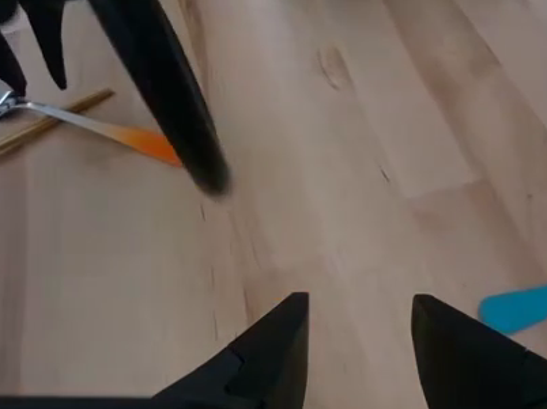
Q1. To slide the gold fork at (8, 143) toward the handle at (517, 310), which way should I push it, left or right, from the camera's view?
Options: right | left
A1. right

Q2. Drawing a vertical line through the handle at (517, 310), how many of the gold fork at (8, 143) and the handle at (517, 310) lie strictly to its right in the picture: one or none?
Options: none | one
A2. none

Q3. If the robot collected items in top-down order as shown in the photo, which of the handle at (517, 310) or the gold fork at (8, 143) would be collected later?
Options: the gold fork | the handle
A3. the handle

